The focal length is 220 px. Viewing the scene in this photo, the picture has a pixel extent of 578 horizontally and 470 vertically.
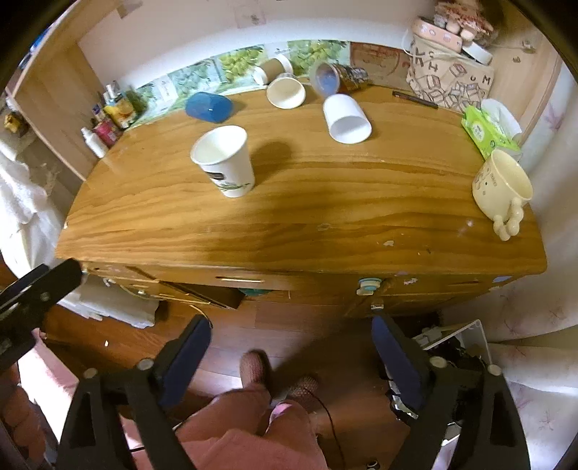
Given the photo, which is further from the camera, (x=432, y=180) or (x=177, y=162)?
(x=177, y=162)

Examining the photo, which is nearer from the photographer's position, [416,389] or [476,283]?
[416,389]

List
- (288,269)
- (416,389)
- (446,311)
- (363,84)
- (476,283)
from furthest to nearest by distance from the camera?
(446,311) → (363,84) → (476,283) → (288,269) → (416,389)

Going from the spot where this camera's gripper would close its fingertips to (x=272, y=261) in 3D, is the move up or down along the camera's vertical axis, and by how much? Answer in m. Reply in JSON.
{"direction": "up", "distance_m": 0.029}

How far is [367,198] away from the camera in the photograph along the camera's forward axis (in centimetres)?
27.9

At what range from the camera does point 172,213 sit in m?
0.312

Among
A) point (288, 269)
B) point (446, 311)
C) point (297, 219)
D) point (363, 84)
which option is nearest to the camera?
point (288, 269)

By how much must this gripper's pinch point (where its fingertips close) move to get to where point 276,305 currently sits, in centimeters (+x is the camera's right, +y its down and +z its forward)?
(-7.1, 18.4, 83.8)

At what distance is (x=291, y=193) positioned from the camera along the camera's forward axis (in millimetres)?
295

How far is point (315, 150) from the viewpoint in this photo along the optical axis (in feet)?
1.057

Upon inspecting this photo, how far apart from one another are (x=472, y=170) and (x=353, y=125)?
9.25 inches

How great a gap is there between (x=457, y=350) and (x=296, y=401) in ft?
2.000

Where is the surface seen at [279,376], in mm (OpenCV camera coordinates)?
(-58, 520, 852)

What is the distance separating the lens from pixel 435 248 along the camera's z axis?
243 mm

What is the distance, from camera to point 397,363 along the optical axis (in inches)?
3.11

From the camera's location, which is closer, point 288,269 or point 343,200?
point 288,269

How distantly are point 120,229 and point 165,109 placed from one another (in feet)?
1.413

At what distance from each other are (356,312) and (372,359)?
0.831ft

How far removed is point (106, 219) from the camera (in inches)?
13.40

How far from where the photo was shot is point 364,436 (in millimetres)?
696

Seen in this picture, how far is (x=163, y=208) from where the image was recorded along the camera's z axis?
0.320 m

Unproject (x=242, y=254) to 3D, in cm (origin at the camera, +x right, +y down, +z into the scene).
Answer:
(-6.2, -0.1, 27.0)

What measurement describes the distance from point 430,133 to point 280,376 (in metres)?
0.977

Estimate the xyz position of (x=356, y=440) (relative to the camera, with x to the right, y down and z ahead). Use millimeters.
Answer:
(279, 808, 693)

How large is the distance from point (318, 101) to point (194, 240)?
36.8cm

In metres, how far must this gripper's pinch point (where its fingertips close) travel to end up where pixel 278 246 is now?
0.148

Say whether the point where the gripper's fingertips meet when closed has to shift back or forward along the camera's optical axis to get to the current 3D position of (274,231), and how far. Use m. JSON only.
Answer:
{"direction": "forward", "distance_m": 0.147}
